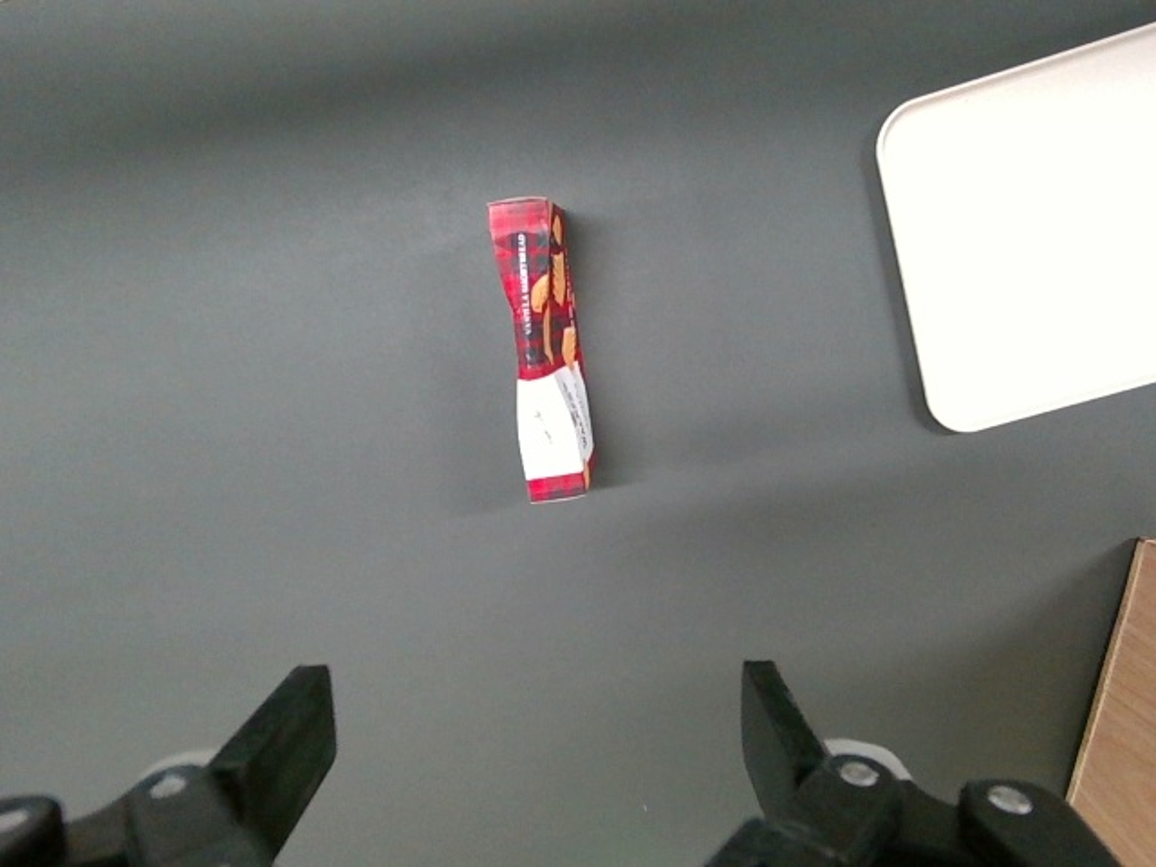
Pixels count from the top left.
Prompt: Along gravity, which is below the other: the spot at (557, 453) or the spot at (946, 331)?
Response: The spot at (946, 331)

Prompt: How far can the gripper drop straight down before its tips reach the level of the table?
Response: 43.4 centimeters

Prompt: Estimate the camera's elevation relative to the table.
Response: 58.3 centimeters

